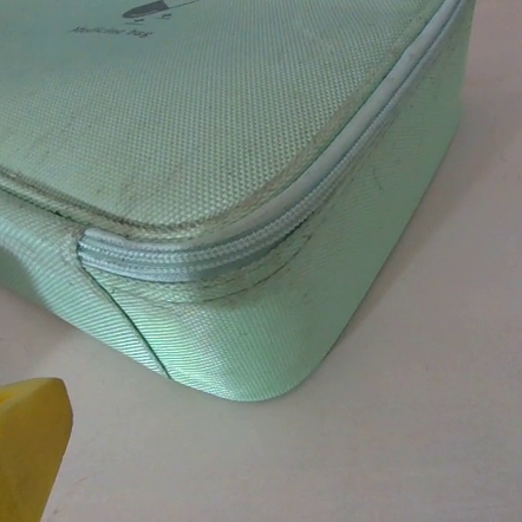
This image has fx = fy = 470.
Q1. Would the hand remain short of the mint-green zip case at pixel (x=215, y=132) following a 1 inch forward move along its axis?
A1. Yep

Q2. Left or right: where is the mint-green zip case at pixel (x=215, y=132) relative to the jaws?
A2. Left, I think.

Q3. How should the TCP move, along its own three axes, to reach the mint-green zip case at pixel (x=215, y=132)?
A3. Move 1.0 inches left, 1.6 inches up and 2.5 inches forward.

